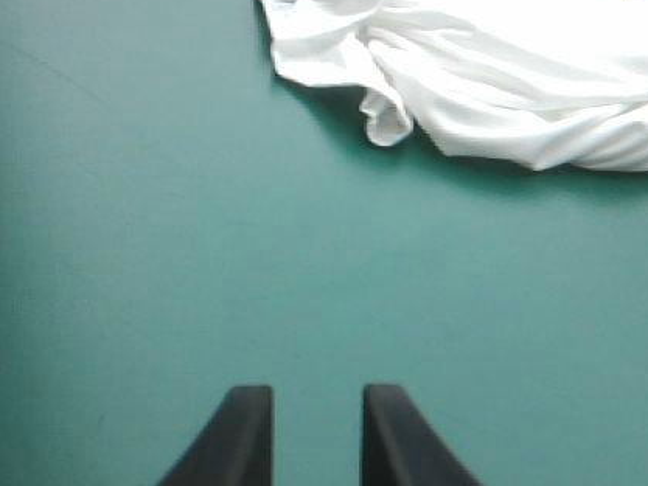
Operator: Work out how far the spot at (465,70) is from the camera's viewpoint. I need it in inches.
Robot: 18.8
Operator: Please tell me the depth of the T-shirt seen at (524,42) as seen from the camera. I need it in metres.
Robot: 0.485
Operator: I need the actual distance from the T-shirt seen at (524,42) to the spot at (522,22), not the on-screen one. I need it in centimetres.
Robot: 3.0
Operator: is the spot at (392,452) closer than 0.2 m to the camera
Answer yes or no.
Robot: yes
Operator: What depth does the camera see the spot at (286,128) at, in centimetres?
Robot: 45.0
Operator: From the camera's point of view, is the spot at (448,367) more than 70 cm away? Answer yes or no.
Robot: no
